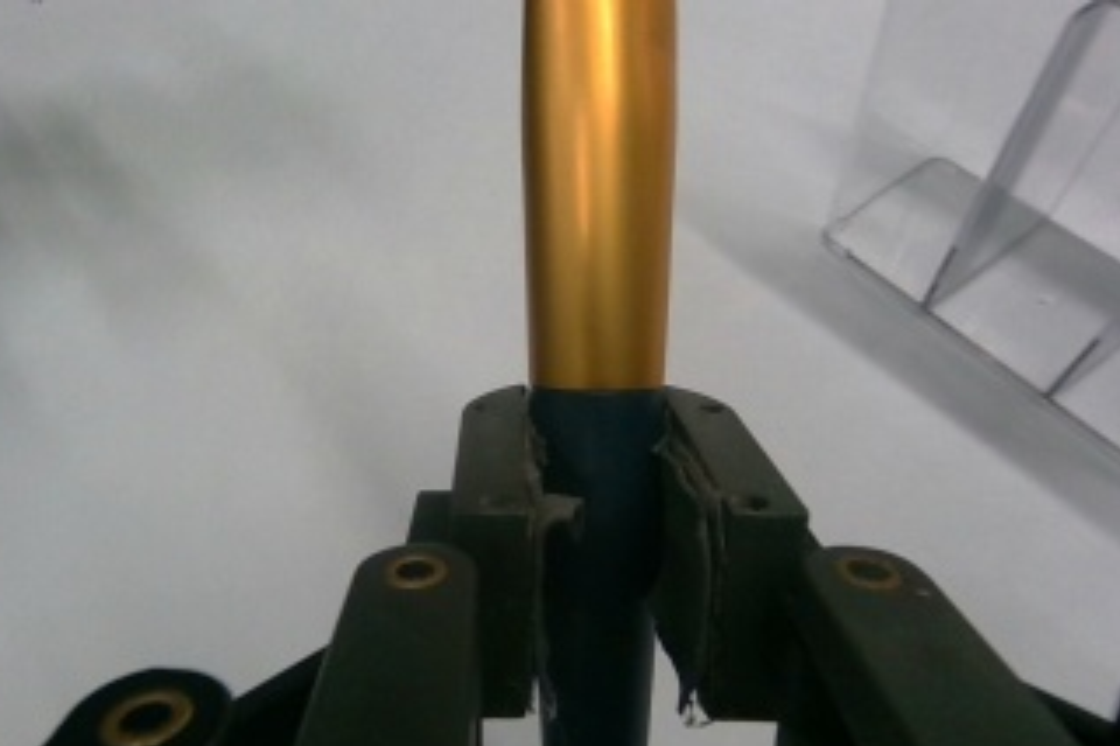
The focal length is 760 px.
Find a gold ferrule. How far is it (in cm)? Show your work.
Position in the image: (600, 43)
Edges: (526, 194), (670, 194)
Apparent size = 670 − 526 = 144 px
True size ≈ 1.6 cm
Distance from the camera = focal length × true size / apparent size = 760 × 1.6 / 144 = 8.4 cm
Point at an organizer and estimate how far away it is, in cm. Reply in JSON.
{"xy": [1048, 197], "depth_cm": 17.4}
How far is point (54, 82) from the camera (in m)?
0.35
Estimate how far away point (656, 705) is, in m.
0.19
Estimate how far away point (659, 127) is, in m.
0.08
